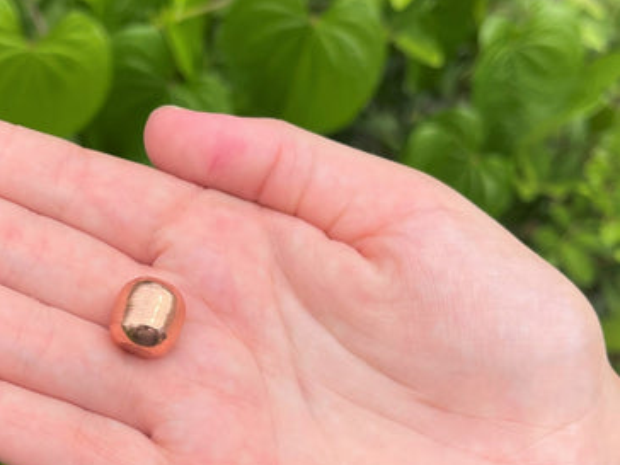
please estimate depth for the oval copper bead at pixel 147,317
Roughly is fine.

251 millimetres.

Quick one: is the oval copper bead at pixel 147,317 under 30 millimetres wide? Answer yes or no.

Yes.

